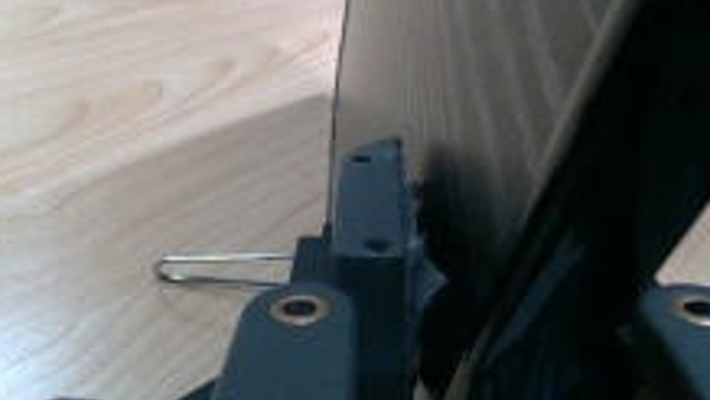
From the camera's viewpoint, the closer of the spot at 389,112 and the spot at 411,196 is the spot at 411,196.
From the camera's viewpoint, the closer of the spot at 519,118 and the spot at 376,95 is the spot at 519,118.
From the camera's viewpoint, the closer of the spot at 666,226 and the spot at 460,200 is the spot at 666,226.
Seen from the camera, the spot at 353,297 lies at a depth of 85 mm.
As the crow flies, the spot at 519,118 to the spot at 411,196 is 47 mm.
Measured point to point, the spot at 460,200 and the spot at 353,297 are 19 mm apart.
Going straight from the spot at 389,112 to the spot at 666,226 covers 123 mm.
